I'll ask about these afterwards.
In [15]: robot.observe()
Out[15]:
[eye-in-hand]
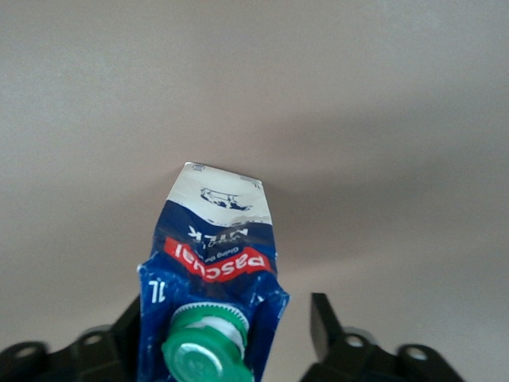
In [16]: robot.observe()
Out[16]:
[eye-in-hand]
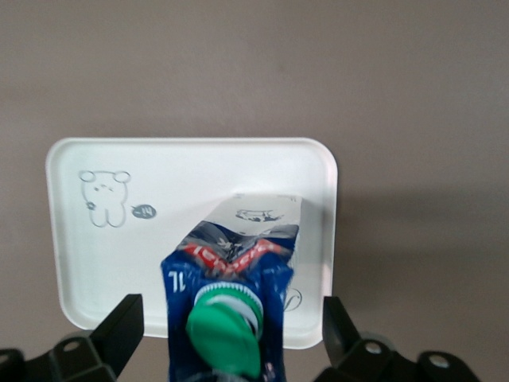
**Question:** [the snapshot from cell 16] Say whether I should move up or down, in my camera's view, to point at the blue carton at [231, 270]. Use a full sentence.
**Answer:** To be aimed dead at the blue carton at [231, 270], I should move in my camera view up.

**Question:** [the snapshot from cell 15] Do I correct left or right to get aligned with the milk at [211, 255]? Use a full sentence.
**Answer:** To center on the milk at [211, 255], the arm must translate left.

